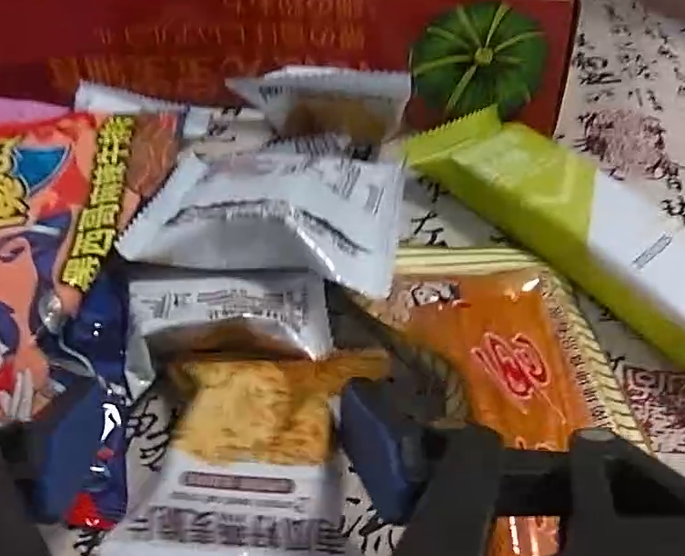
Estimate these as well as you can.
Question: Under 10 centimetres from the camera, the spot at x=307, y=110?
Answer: no

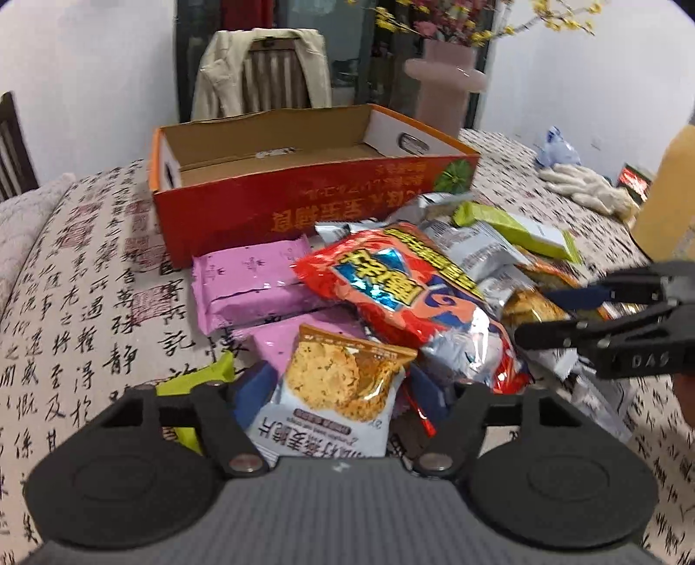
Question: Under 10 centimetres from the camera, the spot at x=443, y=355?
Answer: no

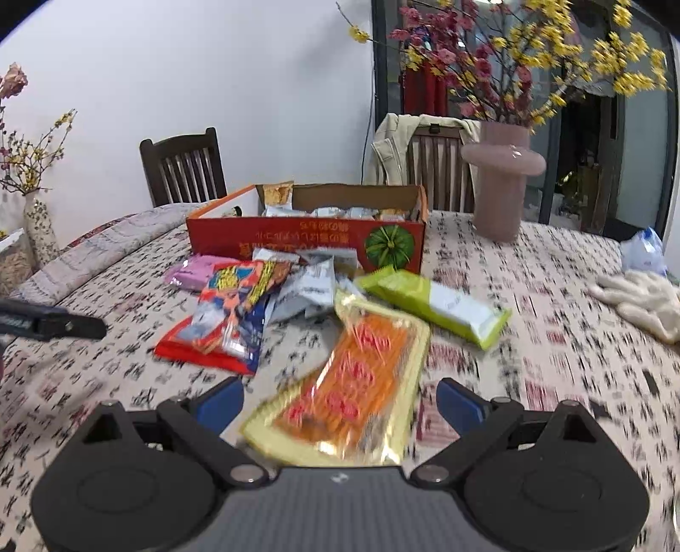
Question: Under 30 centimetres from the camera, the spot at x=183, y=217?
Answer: no

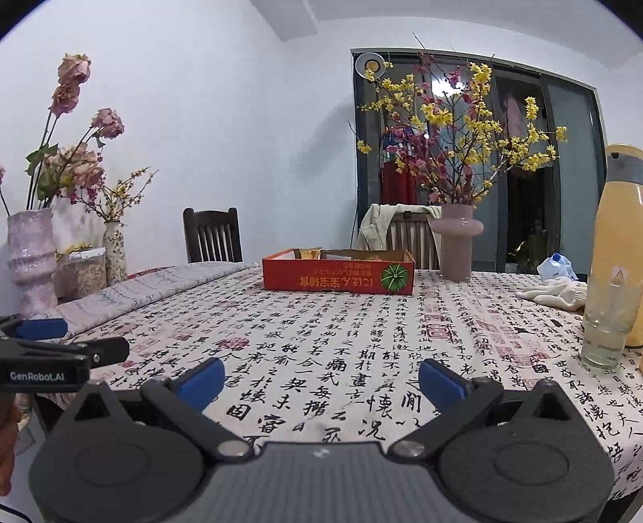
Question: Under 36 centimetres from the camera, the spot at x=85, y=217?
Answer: no

